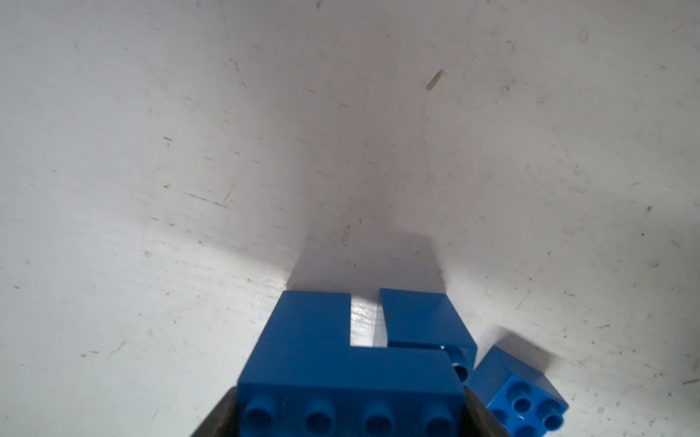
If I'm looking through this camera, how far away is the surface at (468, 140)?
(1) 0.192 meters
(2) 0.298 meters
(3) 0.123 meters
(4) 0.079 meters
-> 3
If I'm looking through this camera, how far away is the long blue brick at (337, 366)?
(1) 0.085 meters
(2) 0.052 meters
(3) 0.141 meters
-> 1
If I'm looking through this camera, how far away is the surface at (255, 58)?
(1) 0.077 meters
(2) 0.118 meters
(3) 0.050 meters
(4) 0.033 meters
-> 2
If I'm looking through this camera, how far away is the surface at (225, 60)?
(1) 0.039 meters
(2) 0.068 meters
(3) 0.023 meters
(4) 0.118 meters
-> 4
